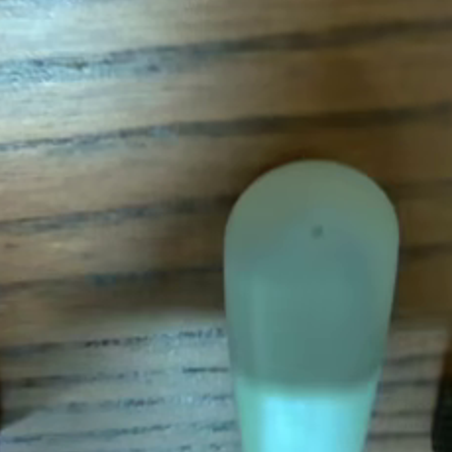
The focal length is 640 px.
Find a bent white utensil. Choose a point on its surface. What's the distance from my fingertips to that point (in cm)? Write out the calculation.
Where the fingertips would meet: pixel (203, 416), depth ≈ 9.5 cm
Bent white utensil: pixel (313, 223), depth ≈ 7.5 cm
Forward = object depth - fingertip depth = 7.5 - 9.5 = -2.0 cm
Right of the fingertips ≈ 1.3 cm
Down from the fingertips ≈ -3.0 cm
Distance = √(forward² + right² + down²) = √((-2.0)² + 1.3² + (-3.0)²) = 3.8 cm
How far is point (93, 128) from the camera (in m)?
0.081
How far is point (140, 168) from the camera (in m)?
0.083
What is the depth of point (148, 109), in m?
0.080
